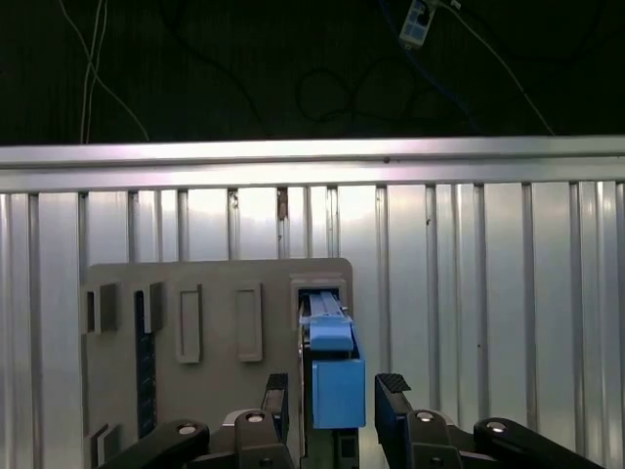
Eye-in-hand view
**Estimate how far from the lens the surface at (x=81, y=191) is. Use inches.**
12.2 inches

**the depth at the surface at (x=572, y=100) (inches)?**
46.2 inches

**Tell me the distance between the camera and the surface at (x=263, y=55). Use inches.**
45.0 inches

